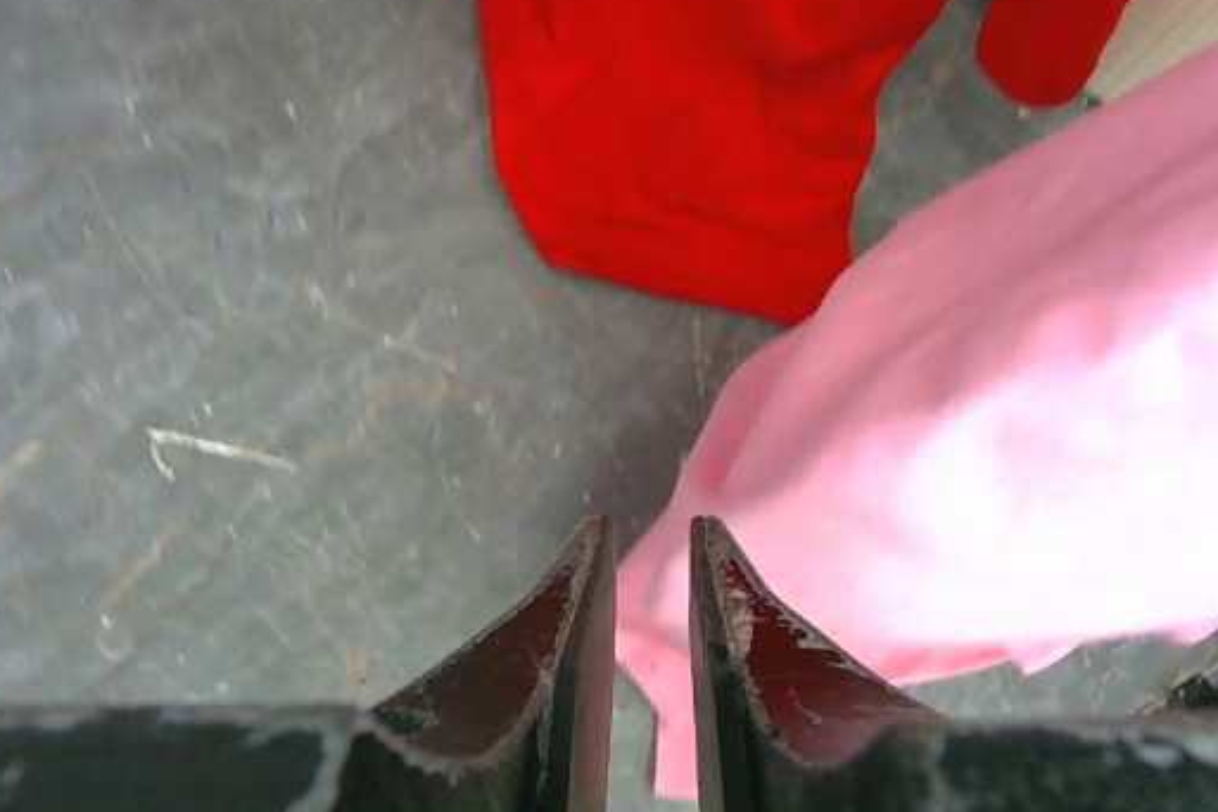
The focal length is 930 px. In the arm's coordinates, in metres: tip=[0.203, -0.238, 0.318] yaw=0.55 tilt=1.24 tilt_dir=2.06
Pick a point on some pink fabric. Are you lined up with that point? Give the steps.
Pink fabric: at (1102, 407)
Where the gripper would land if it went straight down: (551, 685)
Error right in the picture: about 0.100 m
Error up in the picture: about 0.035 m
Picture right, in the arm's axes = (cos(yaw), sin(yaw)) = (cos(0.55), sin(0.55)) = (0.853, 0.523)
Picture up, in the arm's axes = (-sin(yaw), cos(yaw)) = (-0.523, 0.853)
Move = error right * picture right + error up * picture up = 0.100 * (0.853, 0.523) + 0.035 * (-0.523, 0.853) = (0.067, 0.082) m
Goal = tip + move = (0.203, -0.238) + (0.067, 0.082) = (0.270, -0.156) m
Distance to move = sqrt(0.067^2 + 0.082^2) = 0.106 m
Lined up (within 0.02 m)? 0.106 >= 0.02, so no
